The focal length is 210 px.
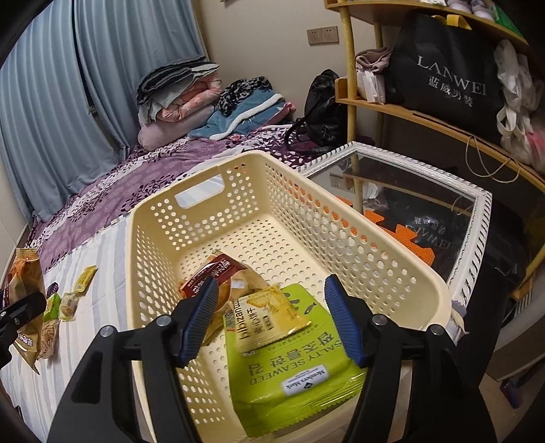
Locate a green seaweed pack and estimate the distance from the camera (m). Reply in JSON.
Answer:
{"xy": [293, 371], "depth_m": 0.097}

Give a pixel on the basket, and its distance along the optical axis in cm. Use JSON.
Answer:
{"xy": [246, 164], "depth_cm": 28.0}

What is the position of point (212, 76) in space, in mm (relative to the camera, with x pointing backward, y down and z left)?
(-1064, -949, 381)

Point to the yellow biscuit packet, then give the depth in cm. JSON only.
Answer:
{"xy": [266, 316], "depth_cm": 15.3}

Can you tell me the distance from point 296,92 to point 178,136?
780 mm

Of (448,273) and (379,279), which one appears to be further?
(448,273)

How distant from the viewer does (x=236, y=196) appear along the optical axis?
298 mm

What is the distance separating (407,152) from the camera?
0.683m

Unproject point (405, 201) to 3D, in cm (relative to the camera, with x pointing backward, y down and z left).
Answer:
(-32.3, -4.1, -24.3)

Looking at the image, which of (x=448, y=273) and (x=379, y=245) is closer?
(x=379, y=245)

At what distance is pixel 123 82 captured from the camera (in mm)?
975

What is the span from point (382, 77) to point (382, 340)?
2.125 ft

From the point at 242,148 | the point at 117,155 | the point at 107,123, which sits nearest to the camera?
the point at 242,148

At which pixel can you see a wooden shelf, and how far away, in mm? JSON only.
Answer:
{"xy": [425, 118], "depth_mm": 360}

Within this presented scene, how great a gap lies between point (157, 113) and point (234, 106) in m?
0.487

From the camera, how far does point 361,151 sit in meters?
0.497

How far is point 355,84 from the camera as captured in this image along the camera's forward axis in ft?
1.522

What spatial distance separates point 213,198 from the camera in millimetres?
281

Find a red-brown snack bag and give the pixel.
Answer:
[218,273]

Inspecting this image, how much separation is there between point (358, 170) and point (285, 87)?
0.876 metres

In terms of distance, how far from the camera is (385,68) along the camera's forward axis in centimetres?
39.9

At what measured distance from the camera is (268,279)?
244mm
